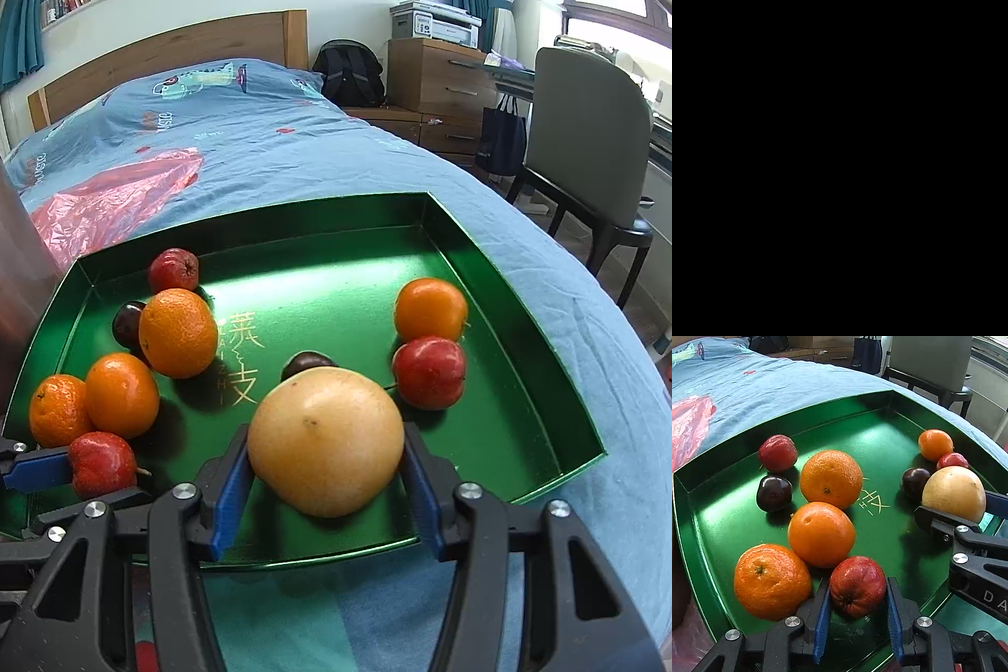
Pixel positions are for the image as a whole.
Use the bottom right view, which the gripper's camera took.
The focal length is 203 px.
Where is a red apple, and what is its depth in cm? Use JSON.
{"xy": [857, 586], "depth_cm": 9.9}
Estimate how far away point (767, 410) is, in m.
0.236
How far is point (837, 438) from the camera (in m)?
0.208
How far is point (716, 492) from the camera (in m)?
0.156
